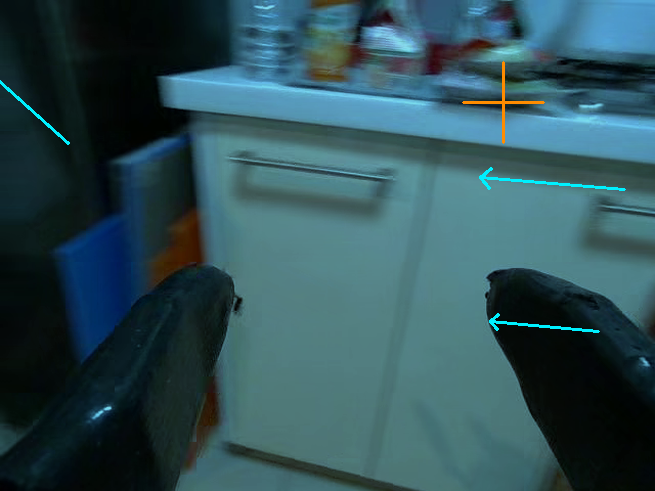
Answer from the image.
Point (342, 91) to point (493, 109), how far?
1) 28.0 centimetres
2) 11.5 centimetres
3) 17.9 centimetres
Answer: 3
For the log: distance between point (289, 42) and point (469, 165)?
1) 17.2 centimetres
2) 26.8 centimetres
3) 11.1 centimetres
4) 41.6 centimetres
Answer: 2
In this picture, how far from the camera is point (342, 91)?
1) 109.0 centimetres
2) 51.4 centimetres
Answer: 2
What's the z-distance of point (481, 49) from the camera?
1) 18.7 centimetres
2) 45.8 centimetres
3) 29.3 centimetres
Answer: 2
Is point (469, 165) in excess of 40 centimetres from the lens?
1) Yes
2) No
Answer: 1
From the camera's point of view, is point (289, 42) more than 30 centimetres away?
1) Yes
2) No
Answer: 1
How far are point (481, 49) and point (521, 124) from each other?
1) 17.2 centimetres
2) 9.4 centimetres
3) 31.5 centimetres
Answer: 2
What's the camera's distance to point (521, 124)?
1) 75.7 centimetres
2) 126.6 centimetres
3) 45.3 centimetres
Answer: 3
